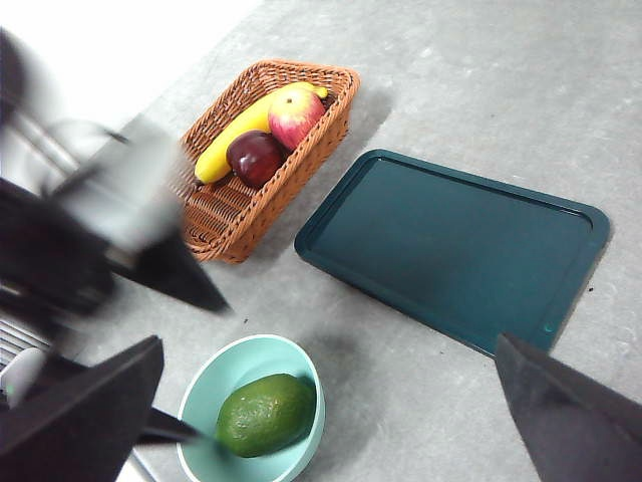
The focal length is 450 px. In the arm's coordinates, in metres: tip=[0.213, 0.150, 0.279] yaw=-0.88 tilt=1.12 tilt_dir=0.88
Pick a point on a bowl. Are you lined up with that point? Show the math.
Bowl: at (205, 402)
Where the gripper would land, going straight down: below the picture
Offset right in the picture: about -0.189 m
Offset up in the picture: about 0.086 m
Picture right, in the arm's axes = (cos(yaw), sin(yaw)) = (cos(-0.88), sin(-0.88)) = (0.637, -0.771)
Picture up, in the arm's axes = (-sin(yaw), cos(yaw)) = (0.771, 0.637)
Move = offset right * picture right + offset up * picture up = -0.189 * (0.637, -0.771) + 0.086 * (0.771, 0.637) = (-0.054, 0.201) m
Target = tip + move = (0.213, 0.150) + (-0.054, 0.201) = (0.159, 0.351) m
Length of the move = sqrt((-0.054)^2 + 0.201^2) = 0.208 m
Lined up (within 0.02 m)? 0.208 >= 0.02, so no
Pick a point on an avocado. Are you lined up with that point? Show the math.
Avocado: at (266, 415)
Where the gripper would land, going straight down: below the picture
Offset right in the picture: about -0.129 m
Offset up in the picture: about 0.067 m
Picture right, in the arm's axes = (cos(yaw), sin(yaw)) = (cos(-0.88), sin(-0.88)) = (0.637, -0.771)
Picture up, in the arm's axes = (-sin(yaw), cos(yaw)) = (0.771, 0.637)
Move = offset right * picture right + offset up * picture up = -0.129 * (0.637, -0.771) + 0.067 * (0.771, 0.637) = (-0.031, 0.142) m
Target = tip + move = (0.213, 0.150) + (-0.031, 0.142) = (0.182, 0.292) m
Length of the move = sqrt((-0.031)^2 + 0.142^2) = 0.145 m
Lined up (within 0.02 m)? 0.145 >= 0.02, so no
